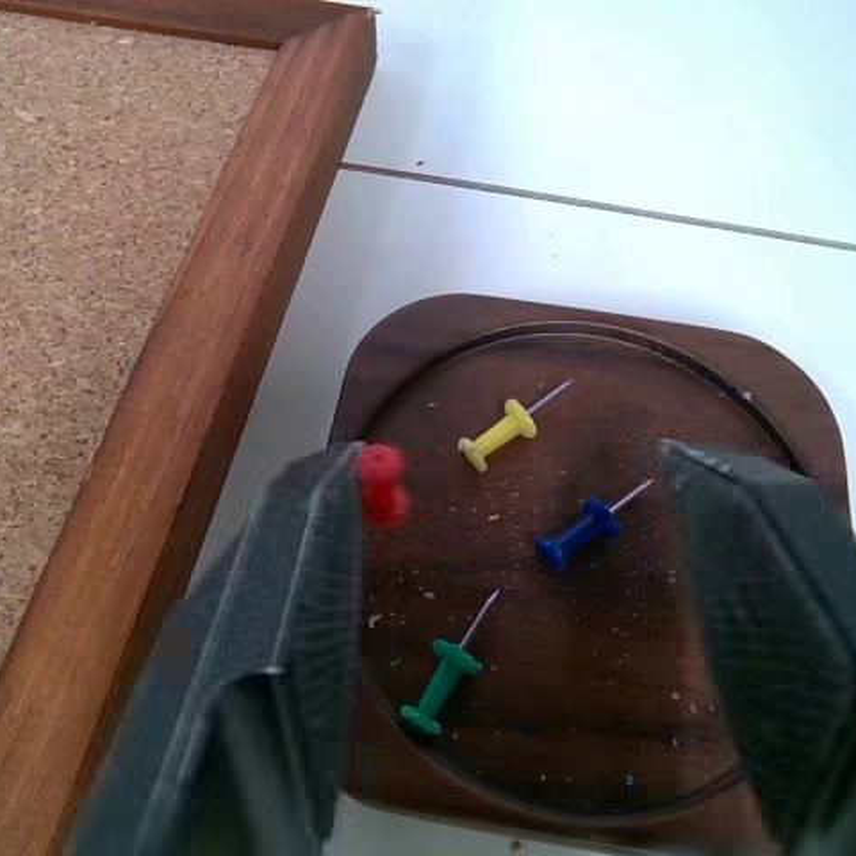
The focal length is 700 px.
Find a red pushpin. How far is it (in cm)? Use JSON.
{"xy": [380, 462], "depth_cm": 12.1}
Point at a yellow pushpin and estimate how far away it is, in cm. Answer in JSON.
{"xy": [516, 423], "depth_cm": 13.5}
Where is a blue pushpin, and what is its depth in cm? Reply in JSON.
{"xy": [600, 521], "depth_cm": 12.6}
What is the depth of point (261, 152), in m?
0.153
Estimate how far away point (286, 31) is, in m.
0.174
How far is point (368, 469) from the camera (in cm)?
11.7
